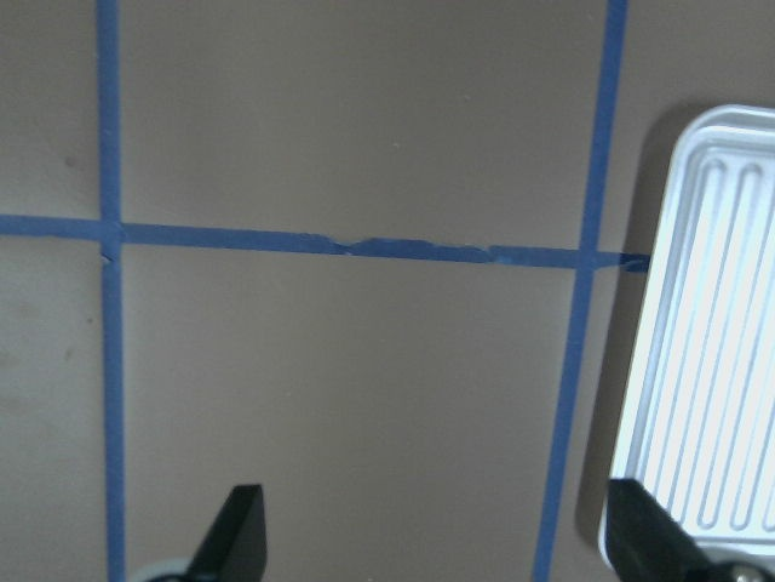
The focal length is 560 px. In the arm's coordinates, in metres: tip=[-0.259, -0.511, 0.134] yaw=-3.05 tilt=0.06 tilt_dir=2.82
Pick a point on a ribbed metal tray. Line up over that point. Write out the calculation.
Ribbed metal tray: at (695, 439)
Spot straight below the gripper: (398, 365)
Gap right in the picture: about 0.164 m
Gap up in the picture: about -0.048 m
Picture right, in the arm's axes = (cos(yaw), sin(yaw)) = (cos(-3.05), sin(-3.05)) = (-0.996, -0.091)
Picture up, in the arm's axes = (-sin(yaw), cos(yaw)) = (0.091, -0.996)
Move = gap right * picture right + gap up * picture up = 0.164 * (-0.996, -0.091) + (-0.048) * (0.091, -0.996) = (-0.168, 0.033) m
New position = tip + move = (-0.259, -0.511) + (-0.168, 0.033) = (-0.427, -0.478) m
Length of the move = sqrt((-0.168)^2 + 0.033^2) = 0.171 m
Already lined up (within 0.02 m)? 0.171 >= 0.02, so no
